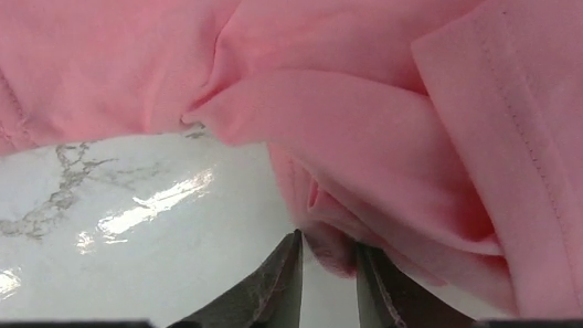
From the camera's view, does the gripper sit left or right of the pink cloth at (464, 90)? Left.
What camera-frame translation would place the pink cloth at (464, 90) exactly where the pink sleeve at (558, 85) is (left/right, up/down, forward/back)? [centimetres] Right 2.2cm, up 0.1cm, back 0.2cm.
